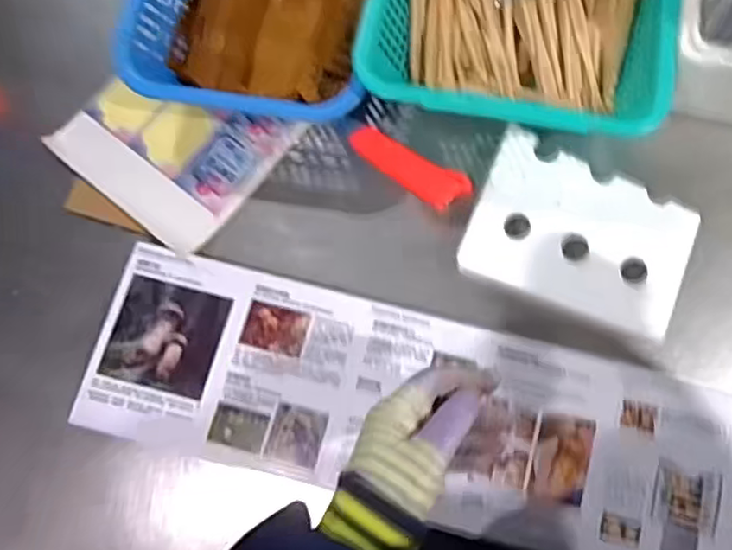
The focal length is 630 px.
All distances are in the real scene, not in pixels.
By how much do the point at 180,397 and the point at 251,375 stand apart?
0.216 ft

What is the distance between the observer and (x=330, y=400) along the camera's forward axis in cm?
57.9

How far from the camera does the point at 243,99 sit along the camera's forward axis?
623mm

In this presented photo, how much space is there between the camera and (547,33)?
21.49 inches

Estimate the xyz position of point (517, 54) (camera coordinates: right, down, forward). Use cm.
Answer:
(14.4, -21.1, 56.5)

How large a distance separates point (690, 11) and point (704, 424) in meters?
0.35

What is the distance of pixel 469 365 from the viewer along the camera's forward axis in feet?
1.83

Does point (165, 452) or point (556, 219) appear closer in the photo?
point (556, 219)

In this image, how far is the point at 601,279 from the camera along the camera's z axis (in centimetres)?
53.6

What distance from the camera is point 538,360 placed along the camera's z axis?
0.55 m

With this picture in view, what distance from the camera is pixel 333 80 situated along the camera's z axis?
601 mm

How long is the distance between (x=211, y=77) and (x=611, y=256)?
416mm

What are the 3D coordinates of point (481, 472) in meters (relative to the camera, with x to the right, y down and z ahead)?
(0.101, 0.166, 0.543)

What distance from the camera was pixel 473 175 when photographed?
59.8 cm

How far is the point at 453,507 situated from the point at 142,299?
338 millimetres

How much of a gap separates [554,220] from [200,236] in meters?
0.34

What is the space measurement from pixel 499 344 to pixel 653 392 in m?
0.14

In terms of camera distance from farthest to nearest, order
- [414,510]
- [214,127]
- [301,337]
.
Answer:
1. [214,127]
2. [301,337]
3. [414,510]

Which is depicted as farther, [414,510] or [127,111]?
[127,111]

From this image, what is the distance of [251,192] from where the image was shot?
64.2 cm

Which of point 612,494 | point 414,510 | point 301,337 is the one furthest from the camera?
point 301,337

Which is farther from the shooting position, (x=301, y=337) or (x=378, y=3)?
(x=301, y=337)

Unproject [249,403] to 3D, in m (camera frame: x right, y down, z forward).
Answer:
(-0.096, 0.110, 0.595)
